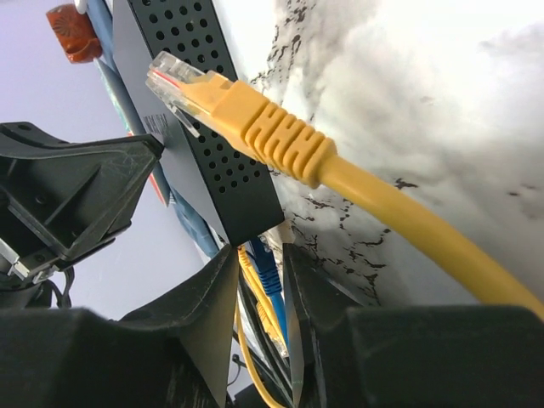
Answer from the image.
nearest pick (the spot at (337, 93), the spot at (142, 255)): spot at (337, 93)
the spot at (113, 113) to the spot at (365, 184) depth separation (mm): 631
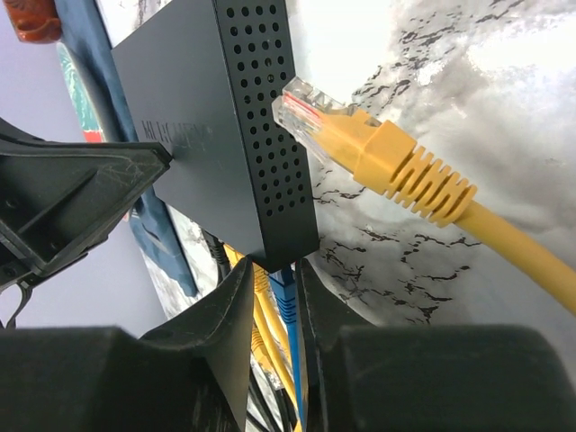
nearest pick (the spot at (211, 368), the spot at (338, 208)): spot at (211, 368)
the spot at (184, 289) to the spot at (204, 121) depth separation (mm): 250
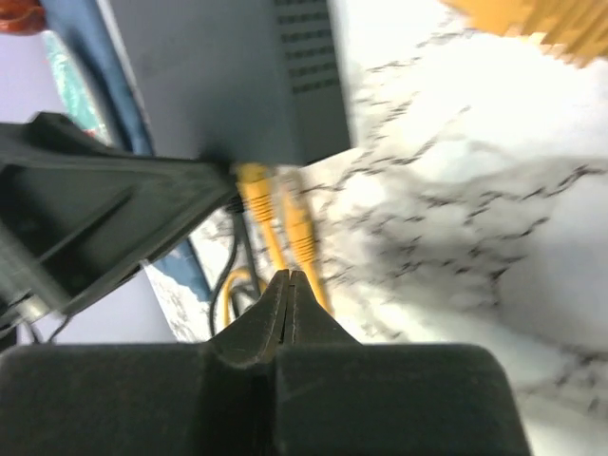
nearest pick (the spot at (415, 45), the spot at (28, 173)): spot at (415, 45)
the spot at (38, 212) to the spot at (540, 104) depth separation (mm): 74
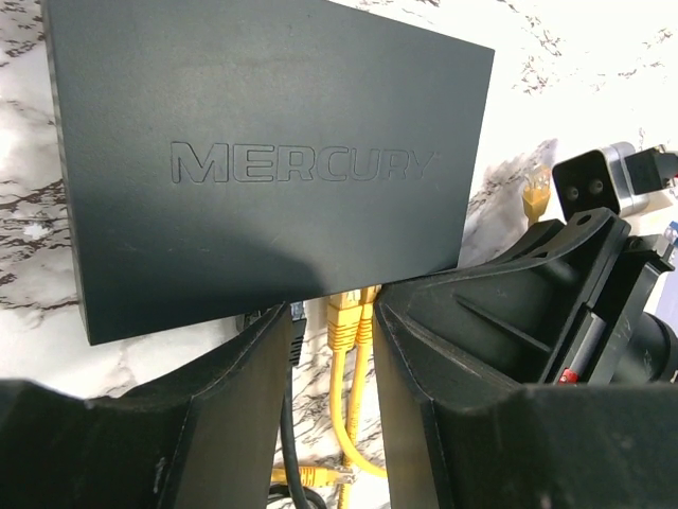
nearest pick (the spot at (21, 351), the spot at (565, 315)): spot at (21, 351)
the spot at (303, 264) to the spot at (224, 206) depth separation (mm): 24
